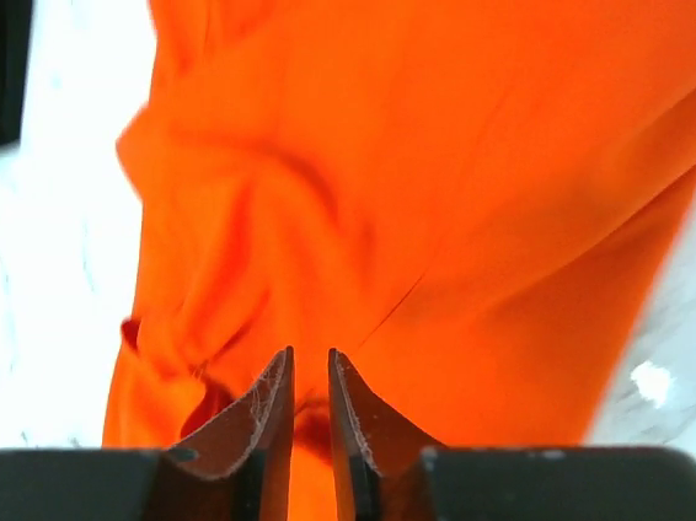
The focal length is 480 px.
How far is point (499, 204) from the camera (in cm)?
15.8
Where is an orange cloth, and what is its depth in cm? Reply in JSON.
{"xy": [442, 184], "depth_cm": 16.8}
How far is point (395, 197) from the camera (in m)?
0.175
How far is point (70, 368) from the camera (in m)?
0.312
